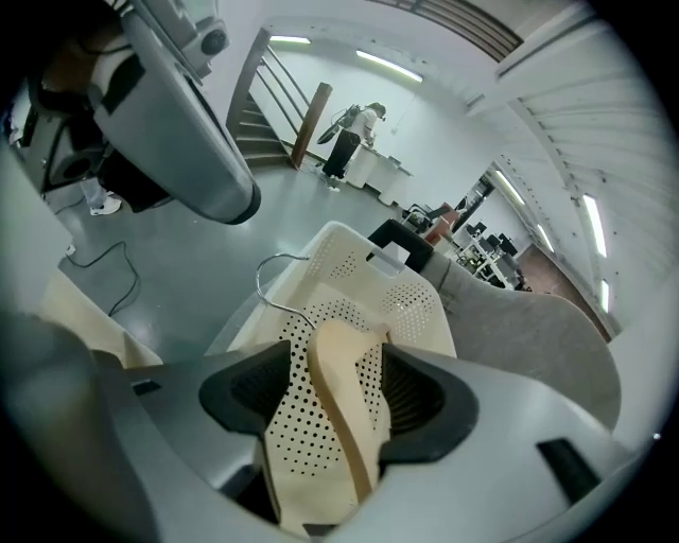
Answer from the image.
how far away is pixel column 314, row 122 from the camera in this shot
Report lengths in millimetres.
1790 millimetres
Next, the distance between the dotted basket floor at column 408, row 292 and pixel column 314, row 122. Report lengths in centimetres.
261.7 centimetres
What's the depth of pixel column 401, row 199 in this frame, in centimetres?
298.7 centimetres
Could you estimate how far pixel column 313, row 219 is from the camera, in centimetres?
157.9 centimetres
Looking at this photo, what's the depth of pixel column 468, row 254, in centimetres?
383.1 centimetres
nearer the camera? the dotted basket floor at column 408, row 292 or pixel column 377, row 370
Pixel column 377, row 370
